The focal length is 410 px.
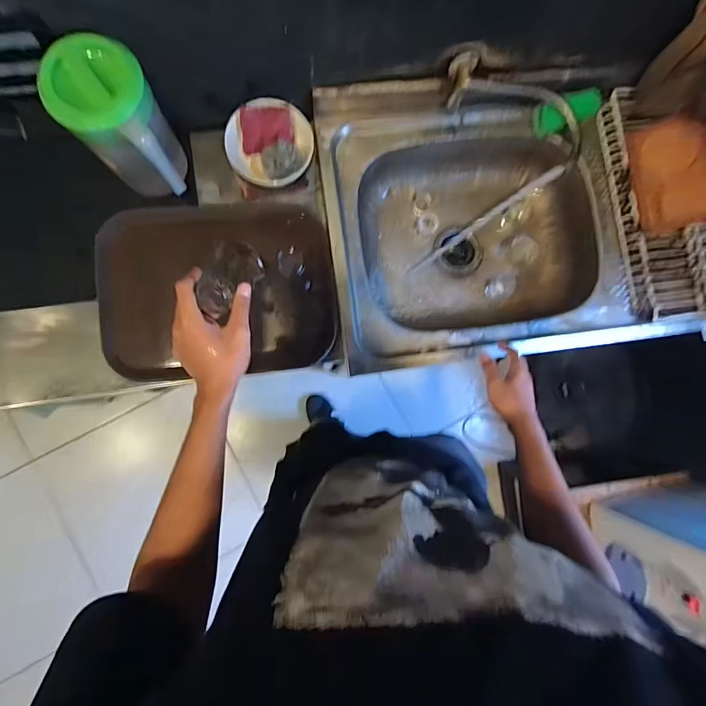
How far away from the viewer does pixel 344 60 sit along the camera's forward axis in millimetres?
664

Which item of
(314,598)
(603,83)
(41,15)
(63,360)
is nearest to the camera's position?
(314,598)

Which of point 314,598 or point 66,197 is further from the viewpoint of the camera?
point 66,197

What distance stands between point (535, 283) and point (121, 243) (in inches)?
33.43

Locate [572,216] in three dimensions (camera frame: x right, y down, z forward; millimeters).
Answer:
(457, -283, 858)

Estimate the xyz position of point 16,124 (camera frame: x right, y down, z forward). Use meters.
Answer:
(-0.568, -0.385, 0.696)

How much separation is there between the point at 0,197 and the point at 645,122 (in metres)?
1.185

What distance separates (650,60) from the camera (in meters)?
0.714

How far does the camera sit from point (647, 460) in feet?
3.735

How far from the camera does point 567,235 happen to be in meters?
0.877

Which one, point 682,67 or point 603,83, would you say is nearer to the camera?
point 682,67

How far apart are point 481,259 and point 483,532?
0.745m

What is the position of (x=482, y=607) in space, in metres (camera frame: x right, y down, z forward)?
(0.068, 0.133, 0.216)

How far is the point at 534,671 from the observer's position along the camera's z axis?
7.18 inches

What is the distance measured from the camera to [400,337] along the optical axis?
2.505 ft

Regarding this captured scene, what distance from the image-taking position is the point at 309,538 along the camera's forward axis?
0.277 meters

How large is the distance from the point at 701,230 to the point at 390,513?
33.58 inches

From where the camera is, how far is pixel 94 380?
35.73 inches

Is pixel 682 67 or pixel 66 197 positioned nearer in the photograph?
pixel 682 67

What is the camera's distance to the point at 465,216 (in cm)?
99.3

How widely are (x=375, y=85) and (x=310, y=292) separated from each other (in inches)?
14.76

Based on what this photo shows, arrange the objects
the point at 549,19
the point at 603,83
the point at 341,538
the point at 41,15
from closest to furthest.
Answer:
the point at 341,538 → the point at 41,15 → the point at 549,19 → the point at 603,83

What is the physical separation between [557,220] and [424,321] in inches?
14.12
